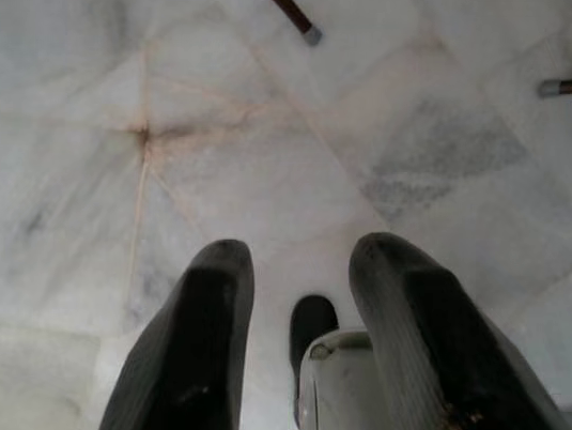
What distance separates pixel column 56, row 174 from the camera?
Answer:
65.9 cm
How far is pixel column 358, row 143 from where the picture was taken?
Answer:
67.1 cm
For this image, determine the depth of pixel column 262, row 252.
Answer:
64.5 cm
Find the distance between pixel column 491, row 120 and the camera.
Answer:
68.5 cm
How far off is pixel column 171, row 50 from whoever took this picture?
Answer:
69.0 cm
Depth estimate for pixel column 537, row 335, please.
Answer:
63.8 cm
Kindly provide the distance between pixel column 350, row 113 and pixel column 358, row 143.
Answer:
4.9 cm
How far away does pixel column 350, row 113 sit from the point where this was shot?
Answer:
67.8 cm
